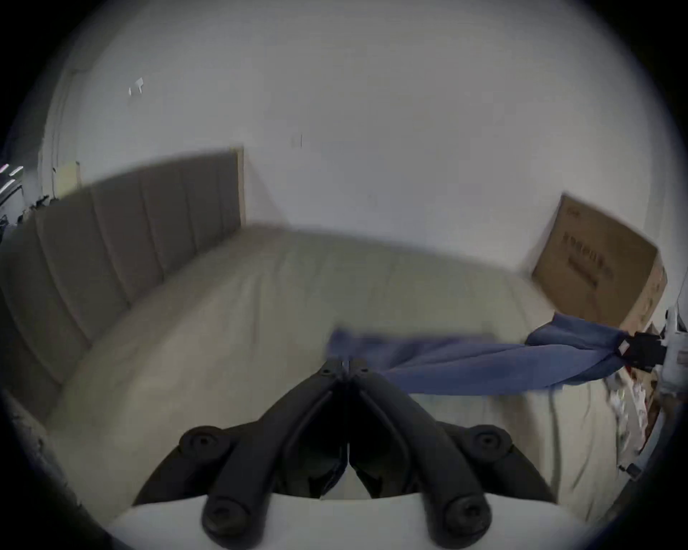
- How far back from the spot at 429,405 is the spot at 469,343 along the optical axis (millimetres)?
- 106 mm
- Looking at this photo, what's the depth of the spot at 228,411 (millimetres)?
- 222 mm
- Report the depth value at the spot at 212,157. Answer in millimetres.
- 561 mm
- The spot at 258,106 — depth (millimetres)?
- 619 mm
